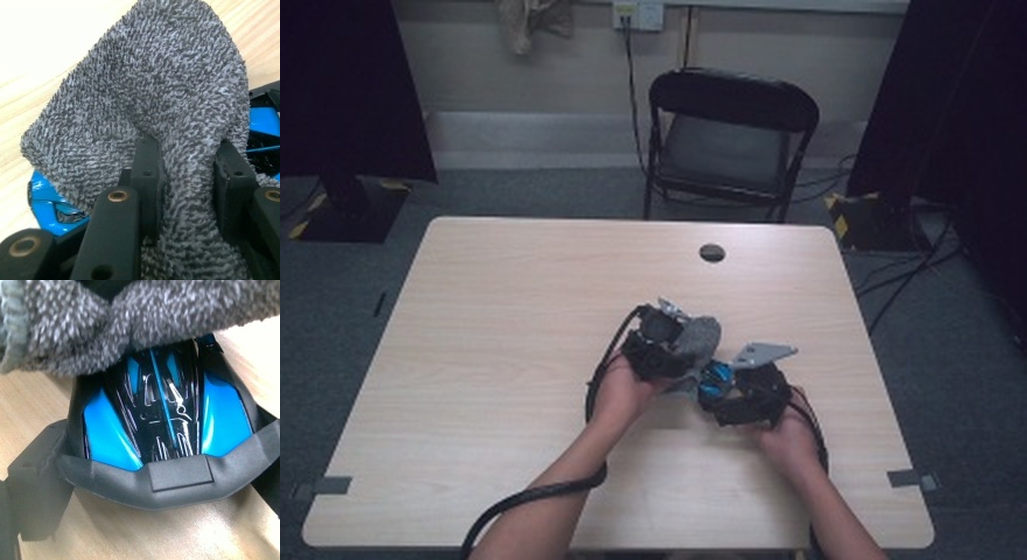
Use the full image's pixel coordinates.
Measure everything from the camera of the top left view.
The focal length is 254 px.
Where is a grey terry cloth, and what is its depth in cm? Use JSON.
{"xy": [155, 88], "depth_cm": 9.5}
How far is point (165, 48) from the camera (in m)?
0.09
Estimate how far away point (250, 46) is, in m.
0.21
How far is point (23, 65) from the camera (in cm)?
17.4
